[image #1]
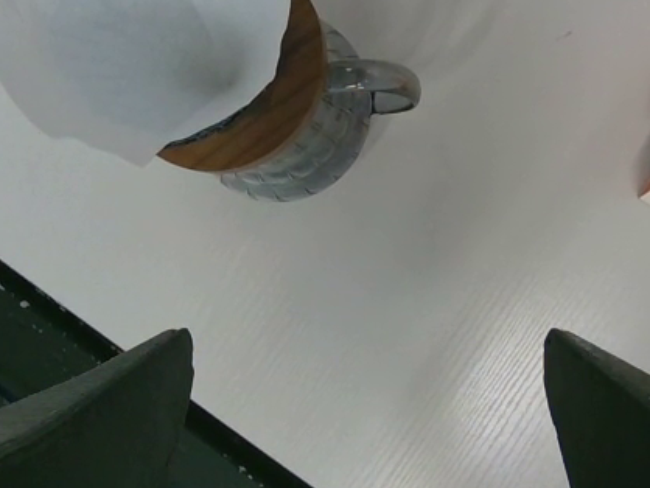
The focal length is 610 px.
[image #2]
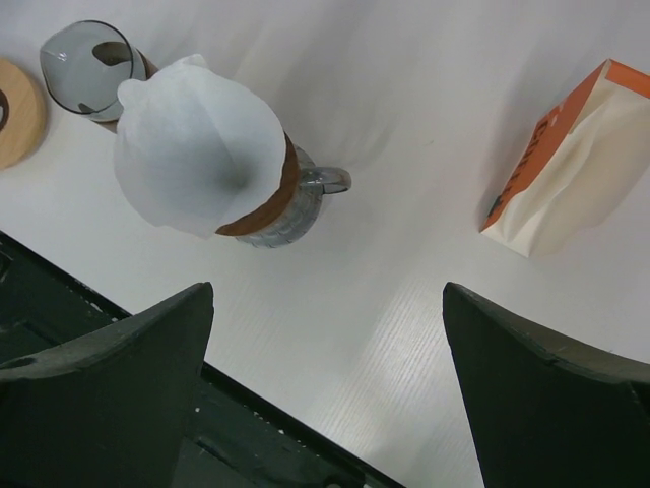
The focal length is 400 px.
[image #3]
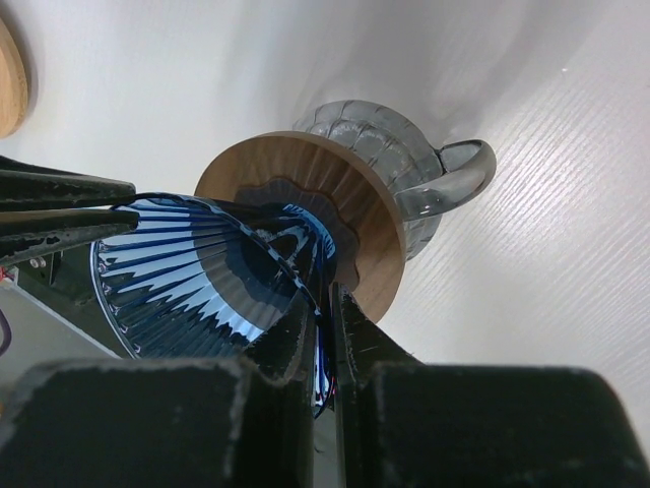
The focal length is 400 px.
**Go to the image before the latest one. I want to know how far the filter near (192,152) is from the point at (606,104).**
about 296 mm

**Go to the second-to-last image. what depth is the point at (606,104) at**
about 277 mm

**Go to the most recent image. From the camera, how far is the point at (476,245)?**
about 255 mm

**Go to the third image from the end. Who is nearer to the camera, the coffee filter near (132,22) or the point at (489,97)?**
the coffee filter near (132,22)

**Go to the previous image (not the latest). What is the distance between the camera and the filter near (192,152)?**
about 285 mm

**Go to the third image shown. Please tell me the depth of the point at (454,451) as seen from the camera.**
about 30 mm

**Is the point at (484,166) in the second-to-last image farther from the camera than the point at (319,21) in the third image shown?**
yes

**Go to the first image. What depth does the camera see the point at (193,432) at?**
about 395 mm

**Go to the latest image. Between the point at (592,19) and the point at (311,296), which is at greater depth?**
the point at (592,19)

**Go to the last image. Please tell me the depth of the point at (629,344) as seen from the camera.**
about 250 mm

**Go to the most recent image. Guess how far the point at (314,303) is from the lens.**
about 116 mm

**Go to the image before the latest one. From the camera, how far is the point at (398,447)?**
about 402 mm

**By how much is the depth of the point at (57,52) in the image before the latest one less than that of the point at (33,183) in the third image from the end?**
105 mm

